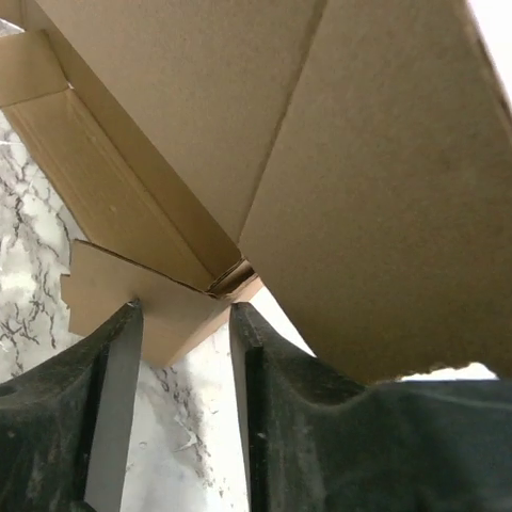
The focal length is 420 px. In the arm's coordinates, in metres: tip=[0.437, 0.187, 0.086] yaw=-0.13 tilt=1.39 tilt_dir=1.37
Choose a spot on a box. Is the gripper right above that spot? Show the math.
Box: at (341, 132)
Where the gripper would land: (185, 309)
Offset right in the image ≈ 0.001 m
Offset up in the image ≈ -0.001 m
Image right, in the arm's axes = (cos(yaw), sin(yaw)) = (cos(-0.13), sin(-0.13)) = (0.992, -0.130)
Image up, in the arm's axes = (-sin(yaw), cos(yaw)) = (0.130, 0.992)
Move = offset right * image right + offset up * image up = 0.001 * (0.992, -0.130) + (-0.001) * (0.130, 0.992) = (0.001, -0.001) m
Target = tip + move = (0.437, 0.187) + (0.001, -0.001) = (0.438, 0.186) m
Length of the move = sqrt(0.001^2 + (-0.001)^2) = 0.001 m
Lined up (within 0.02 m)? 0.001 < 0.02, so yes
